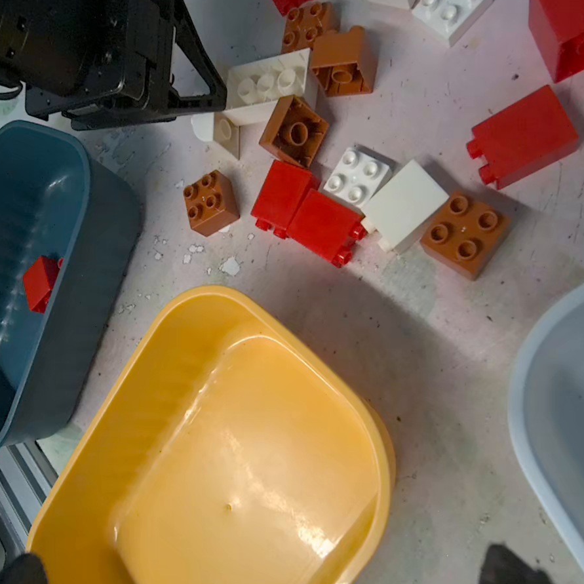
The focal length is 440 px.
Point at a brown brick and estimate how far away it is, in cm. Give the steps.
Pixel: (206, 196)
Opposite edges: (188, 216), (233, 191)
Apparent span = √((233 - 188)² + (216 - 191)²) = 51 px
True span ≈ 3.6 cm
Distance from the camera = focal length · true span / apparent span = 440 · 3.6 / 51 = 31.1 cm
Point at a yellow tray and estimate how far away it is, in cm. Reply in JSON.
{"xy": [206, 532], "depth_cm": 29.9}
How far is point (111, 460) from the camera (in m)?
0.30
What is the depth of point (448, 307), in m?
0.25
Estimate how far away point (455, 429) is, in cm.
23.7
